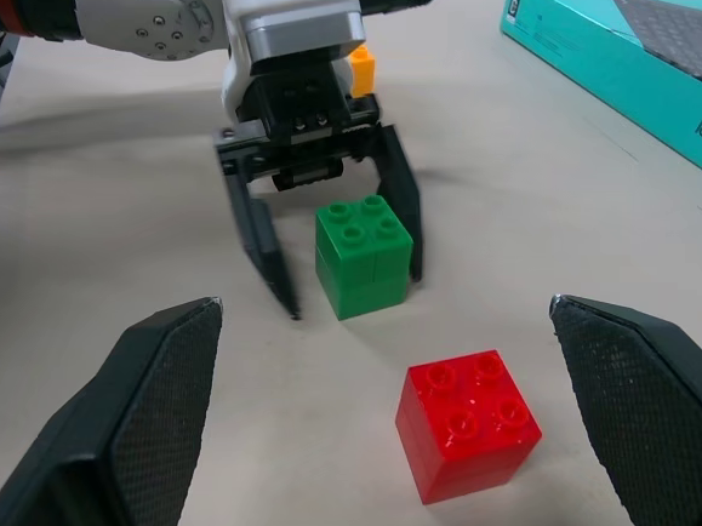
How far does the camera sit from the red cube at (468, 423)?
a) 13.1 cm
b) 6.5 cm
a
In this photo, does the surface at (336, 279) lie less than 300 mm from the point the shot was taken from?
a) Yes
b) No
a
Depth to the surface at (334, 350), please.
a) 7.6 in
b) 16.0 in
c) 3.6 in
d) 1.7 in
a
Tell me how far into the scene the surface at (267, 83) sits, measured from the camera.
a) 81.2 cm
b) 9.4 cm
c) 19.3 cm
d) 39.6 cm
c
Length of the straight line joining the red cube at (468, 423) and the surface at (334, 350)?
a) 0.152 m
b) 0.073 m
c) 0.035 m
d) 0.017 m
b
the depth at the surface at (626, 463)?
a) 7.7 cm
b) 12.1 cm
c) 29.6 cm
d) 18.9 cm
a
